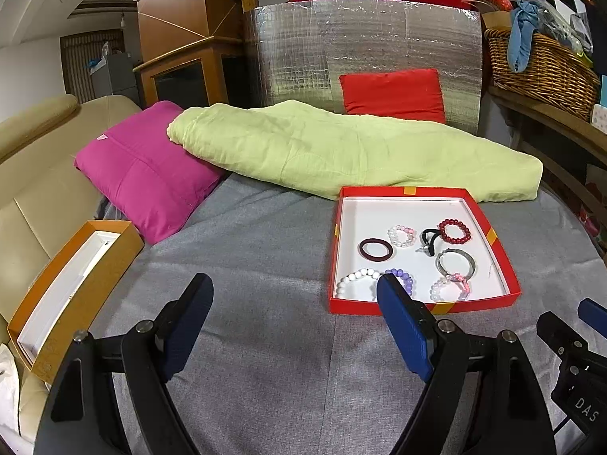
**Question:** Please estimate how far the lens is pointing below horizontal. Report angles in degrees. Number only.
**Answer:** 38

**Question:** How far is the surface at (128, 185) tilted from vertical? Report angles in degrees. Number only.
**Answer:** 48

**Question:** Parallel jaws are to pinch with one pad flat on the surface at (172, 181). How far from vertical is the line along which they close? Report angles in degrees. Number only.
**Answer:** 49

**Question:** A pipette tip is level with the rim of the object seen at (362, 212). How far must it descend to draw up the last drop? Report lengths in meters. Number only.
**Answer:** 0.02

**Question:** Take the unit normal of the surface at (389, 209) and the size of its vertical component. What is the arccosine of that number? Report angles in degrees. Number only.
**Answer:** 1

